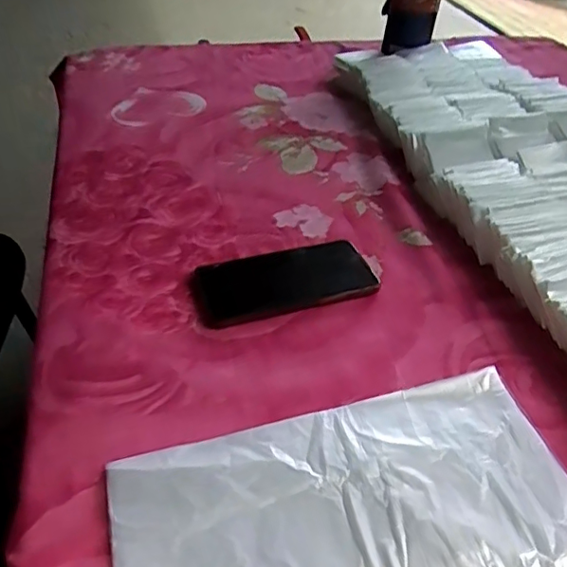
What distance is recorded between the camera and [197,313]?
48.1cm

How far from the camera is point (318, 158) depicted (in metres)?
0.66

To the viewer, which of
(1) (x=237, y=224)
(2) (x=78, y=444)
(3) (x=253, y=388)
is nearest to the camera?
(2) (x=78, y=444)

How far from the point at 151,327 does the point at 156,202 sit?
17.7 cm

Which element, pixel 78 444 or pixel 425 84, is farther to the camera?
pixel 425 84

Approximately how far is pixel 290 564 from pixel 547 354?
283mm

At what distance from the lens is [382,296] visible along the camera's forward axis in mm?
509

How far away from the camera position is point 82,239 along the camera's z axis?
549 millimetres

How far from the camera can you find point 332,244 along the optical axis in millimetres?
555

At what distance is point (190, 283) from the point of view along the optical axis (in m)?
0.51

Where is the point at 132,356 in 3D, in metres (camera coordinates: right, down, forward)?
(-0.123, 0.060, 0.445)

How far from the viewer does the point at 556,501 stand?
1.200 ft

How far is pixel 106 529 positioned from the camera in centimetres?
34.4

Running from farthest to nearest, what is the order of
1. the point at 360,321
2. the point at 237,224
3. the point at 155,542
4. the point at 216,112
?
1. the point at 216,112
2. the point at 237,224
3. the point at 360,321
4. the point at 155,542

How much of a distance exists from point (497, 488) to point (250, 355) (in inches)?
8.14

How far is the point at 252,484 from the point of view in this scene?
1.206 feet

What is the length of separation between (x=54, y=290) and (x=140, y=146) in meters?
0.23

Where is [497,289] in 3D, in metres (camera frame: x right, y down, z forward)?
(0.203, 0.006, 0.520)

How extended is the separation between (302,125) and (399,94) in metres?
0.13

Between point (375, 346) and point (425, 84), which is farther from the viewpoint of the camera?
point (425, 84)

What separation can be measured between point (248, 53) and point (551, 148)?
1.454ft

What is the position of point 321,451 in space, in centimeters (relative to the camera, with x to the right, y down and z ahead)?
(2.7, 11.9, 38.6)
